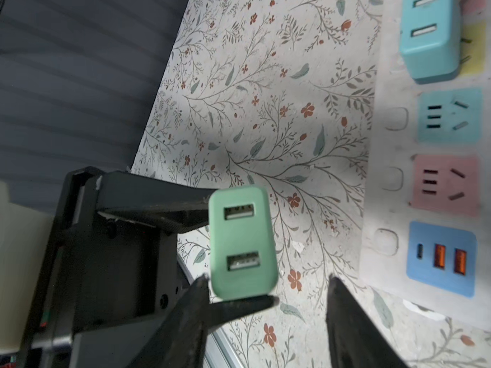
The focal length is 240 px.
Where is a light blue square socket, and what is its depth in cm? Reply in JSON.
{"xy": [449, 117], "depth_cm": 15.8}
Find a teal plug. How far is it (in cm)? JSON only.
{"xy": [243, 246], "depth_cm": 9.3}
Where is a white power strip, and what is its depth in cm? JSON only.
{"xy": [432, 258], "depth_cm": 15.0}
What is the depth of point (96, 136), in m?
0.581
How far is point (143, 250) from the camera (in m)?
0.145
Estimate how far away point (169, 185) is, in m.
0.124
